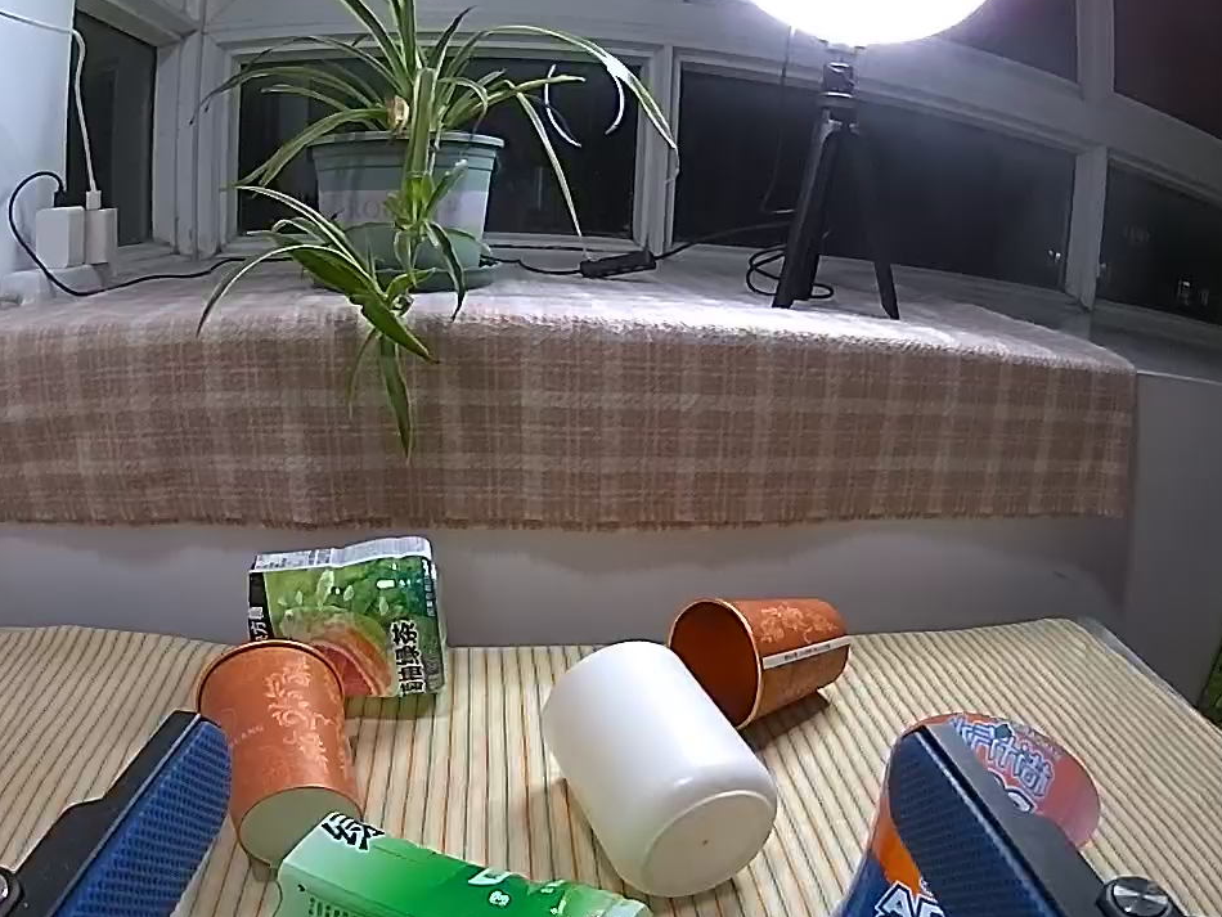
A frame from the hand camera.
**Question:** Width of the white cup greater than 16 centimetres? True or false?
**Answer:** False

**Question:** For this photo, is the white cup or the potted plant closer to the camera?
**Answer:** white cup

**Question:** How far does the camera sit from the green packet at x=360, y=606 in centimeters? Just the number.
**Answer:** 37.0

